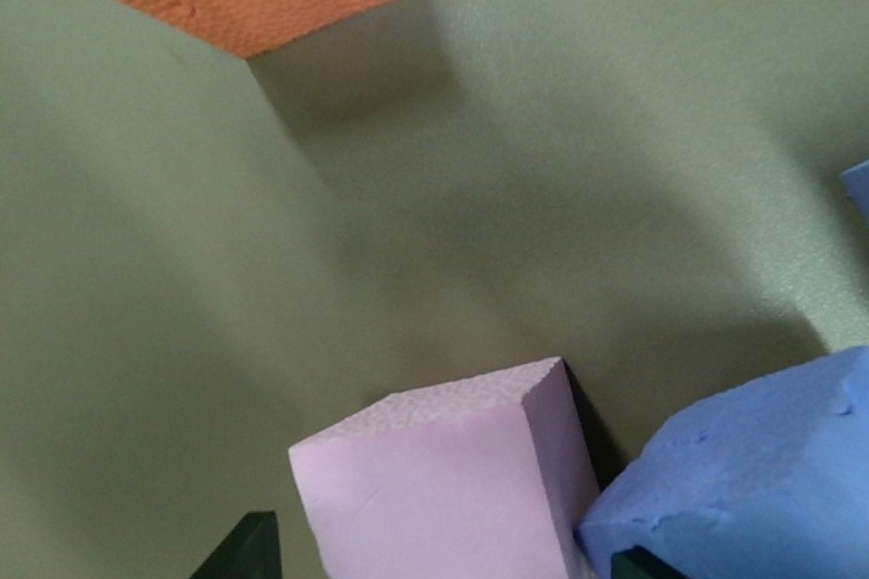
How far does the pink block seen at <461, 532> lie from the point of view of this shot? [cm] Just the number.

12.8

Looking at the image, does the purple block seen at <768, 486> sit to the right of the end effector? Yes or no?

Yes

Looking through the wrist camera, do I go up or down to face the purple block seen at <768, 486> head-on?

up

